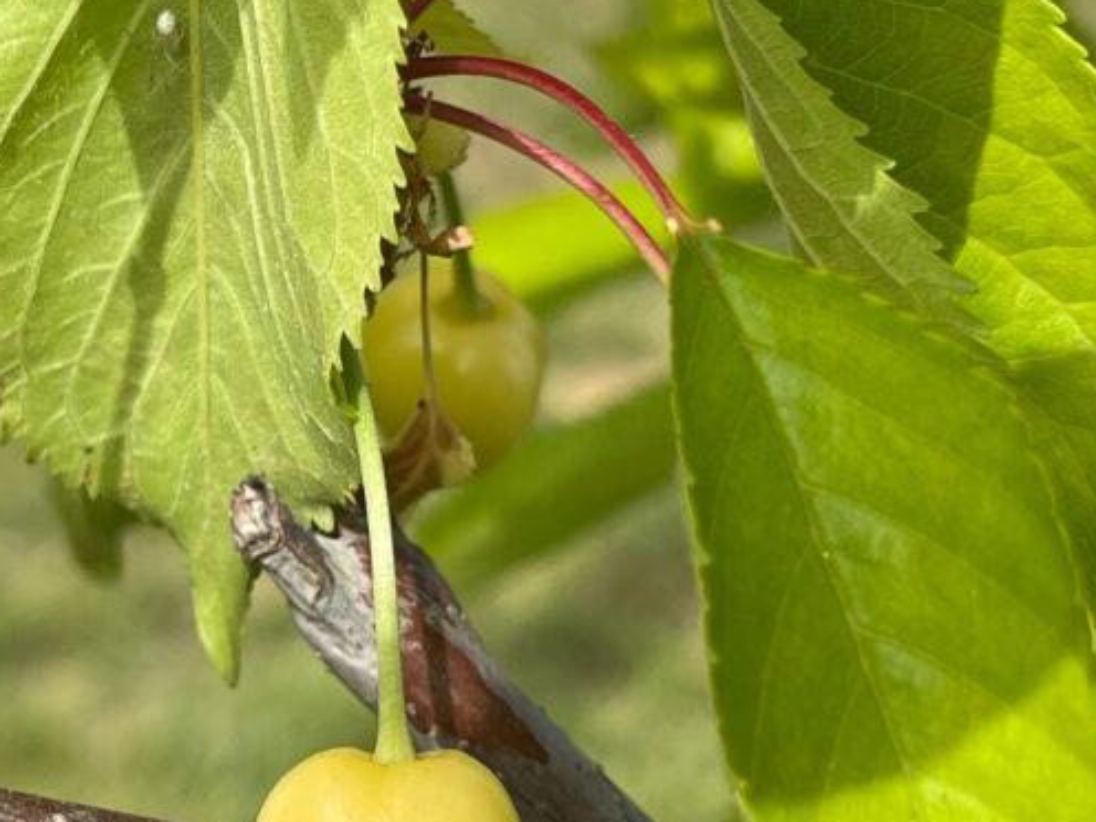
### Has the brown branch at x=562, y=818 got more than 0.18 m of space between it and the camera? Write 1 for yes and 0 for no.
1

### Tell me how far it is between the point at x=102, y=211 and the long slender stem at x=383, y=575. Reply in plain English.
Straight-line distance, the point at x=102, y=211 to the long slender stem at x=383, y=575: 0.033 m.

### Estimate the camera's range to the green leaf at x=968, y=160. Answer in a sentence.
The depth of the green leaf at x=968, y=160 is 0.227 m.

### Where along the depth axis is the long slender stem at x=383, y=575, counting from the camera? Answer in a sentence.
From the lens, the long slender stem at x=383, y=575 is about 0.231 m away.

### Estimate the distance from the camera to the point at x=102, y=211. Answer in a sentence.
In camera coordinates, the point at x=102, y=211 has a depth of 0.236 m.

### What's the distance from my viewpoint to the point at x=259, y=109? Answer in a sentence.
The distance from the camera to the point at x=259, y=109 is 0.228 m.

